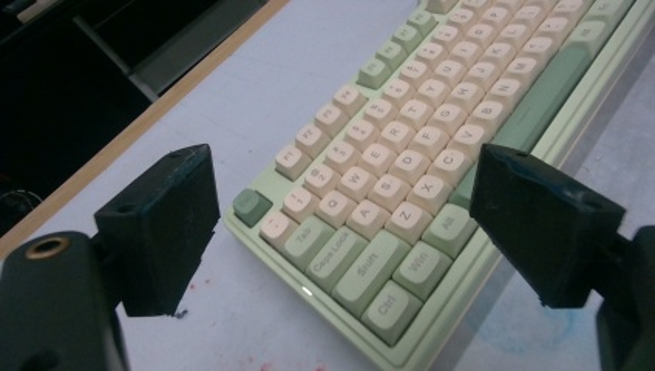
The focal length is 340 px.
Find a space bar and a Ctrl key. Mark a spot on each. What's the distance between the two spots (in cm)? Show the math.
Space bar: pixel (521, 130), depth ≈ 16.7 cm
Ctrl key: pixel (394, 306), depth ≈ 14.1 cm
Offset across the image ≈ 10.5 cm
Depth offset = 16.7 − 14.1 = 2.6 cm
Straight-line distance = √(offset across the image² + depth offset²) = √(10.5² + 2.6²) = 10.8 cm
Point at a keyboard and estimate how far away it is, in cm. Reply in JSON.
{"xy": [495, 71], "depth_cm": 19.6}
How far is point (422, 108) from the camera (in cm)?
19.8
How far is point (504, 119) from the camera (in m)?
0.18
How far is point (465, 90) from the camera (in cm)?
19.4
